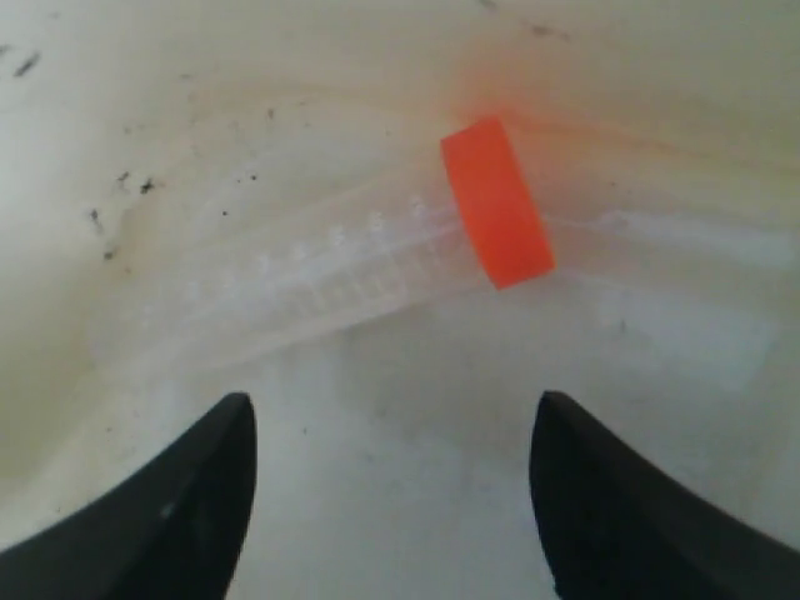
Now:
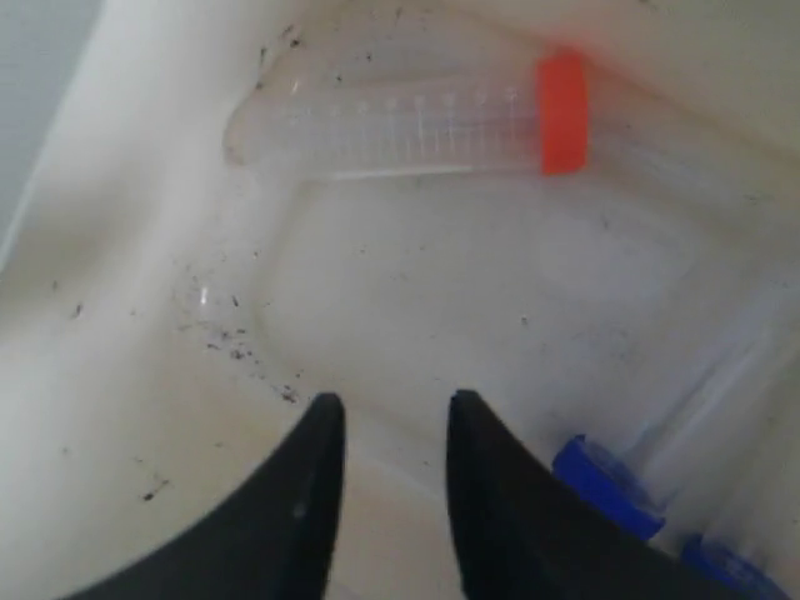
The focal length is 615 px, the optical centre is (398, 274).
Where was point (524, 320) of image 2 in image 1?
hidden
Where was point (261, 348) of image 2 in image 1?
hidden
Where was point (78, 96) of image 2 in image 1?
out of view
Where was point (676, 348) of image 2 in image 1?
[785, 462]
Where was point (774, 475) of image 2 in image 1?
out of view
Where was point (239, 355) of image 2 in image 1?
hidden
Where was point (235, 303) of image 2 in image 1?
hidden
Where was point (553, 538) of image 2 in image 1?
on the gripper
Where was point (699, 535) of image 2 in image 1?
out of view
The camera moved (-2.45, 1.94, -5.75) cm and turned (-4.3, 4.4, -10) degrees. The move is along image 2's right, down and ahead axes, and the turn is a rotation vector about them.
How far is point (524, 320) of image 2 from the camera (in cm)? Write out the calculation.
Same point in image 1: hidden, so can't triangulate
Estimated depth ≈ 21.0 cm
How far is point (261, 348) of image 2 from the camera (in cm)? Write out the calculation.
Same point in image 1: hidden, so can't triangulate
Estimated depth ≈ 22.9 cm
